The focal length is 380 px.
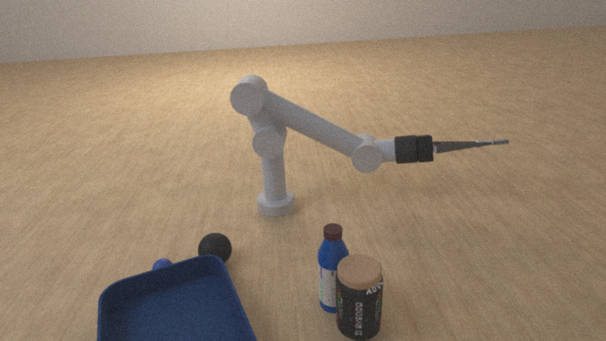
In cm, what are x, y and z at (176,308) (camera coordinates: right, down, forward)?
(-22.0, 24.2, 66.7)

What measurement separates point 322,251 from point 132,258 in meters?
0.44

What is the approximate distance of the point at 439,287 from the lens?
0.69 metres

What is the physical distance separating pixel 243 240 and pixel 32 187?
732 millimetres

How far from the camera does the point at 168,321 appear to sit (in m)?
0.64

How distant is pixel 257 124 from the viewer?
833 mm

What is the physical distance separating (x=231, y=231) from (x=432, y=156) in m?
0.48

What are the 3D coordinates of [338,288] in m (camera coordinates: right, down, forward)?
(0.053, 0.175, 0.568)

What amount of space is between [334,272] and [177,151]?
0.89m

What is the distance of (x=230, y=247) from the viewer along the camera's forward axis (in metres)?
0.76

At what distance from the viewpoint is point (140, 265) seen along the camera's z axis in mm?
782

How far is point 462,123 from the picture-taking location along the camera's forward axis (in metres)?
1.43

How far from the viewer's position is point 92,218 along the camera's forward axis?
95.4 cm

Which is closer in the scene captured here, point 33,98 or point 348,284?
point 348,284

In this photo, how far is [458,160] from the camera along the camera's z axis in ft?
3.78

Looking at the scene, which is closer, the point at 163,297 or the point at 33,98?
the point at 163,297

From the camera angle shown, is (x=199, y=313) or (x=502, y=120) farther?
(x=502, y=120)
